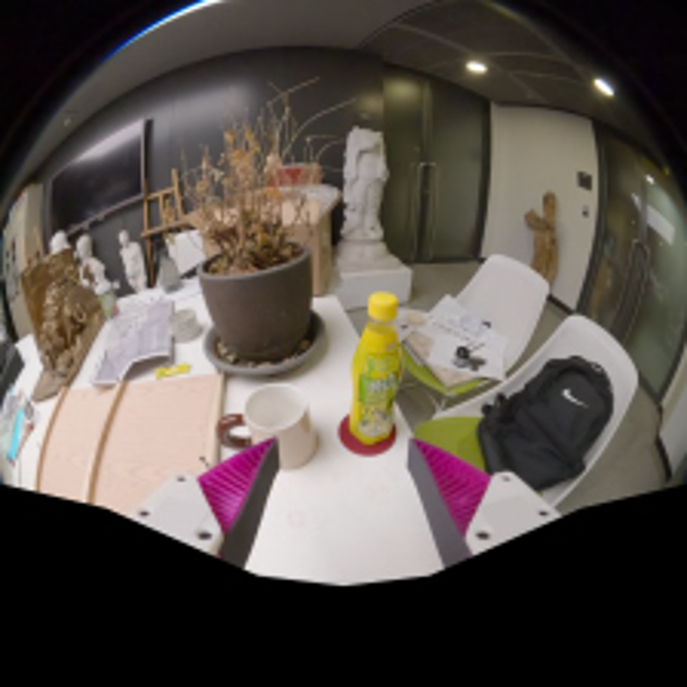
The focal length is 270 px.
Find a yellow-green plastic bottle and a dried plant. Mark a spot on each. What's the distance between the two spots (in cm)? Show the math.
Yellow-green plastic bottle: at (378, 360), depth ≈ 29.3 cm
Dried plant: at (231, 222), depth ≈ 41.9 cm
Difference in the image plane ≈ 33.7 cm
Depth difference = 41.9 - 29.3 = 12.6 cm
Total distance = sqrt(difference in the image plane^2 + depth difference^2) = sqrt(33.7^2 + 12.6^2) = 36.0 cm
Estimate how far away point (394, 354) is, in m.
0.294
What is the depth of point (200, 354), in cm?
56.2
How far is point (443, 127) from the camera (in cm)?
225.0
